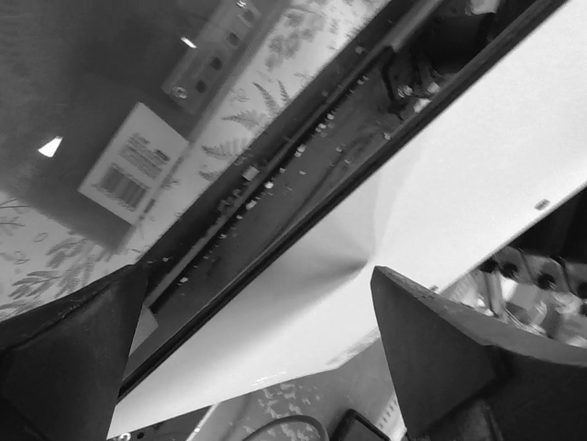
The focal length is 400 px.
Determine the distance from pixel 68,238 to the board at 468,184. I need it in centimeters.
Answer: 23.6 cm
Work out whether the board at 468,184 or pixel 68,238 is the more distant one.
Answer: pixel 68,238
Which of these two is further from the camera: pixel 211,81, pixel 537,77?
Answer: pixel 211,81
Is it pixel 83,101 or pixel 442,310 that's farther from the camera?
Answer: pixel 83,101
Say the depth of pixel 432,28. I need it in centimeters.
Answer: 46.7 cm
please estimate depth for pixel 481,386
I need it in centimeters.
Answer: 7.8 cm
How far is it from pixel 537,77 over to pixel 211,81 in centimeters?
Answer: 23.2 cm
